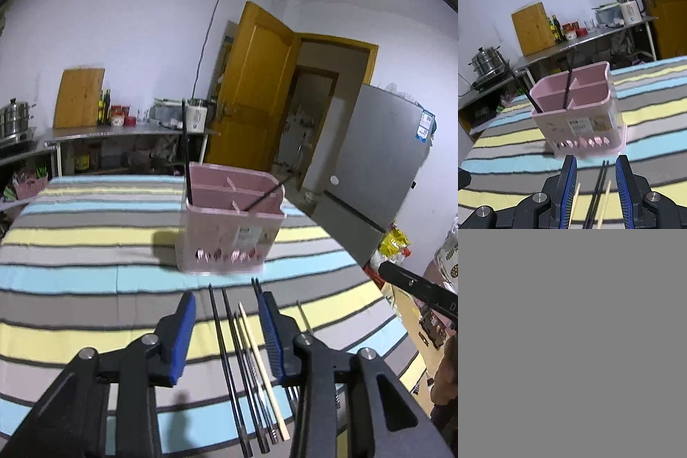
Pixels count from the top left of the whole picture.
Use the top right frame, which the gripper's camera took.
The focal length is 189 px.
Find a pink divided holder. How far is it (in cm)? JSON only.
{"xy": [577, 120], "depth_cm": 30.2}
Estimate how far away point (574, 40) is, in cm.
146.3
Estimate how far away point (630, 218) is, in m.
0.069
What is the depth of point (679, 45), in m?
1.600
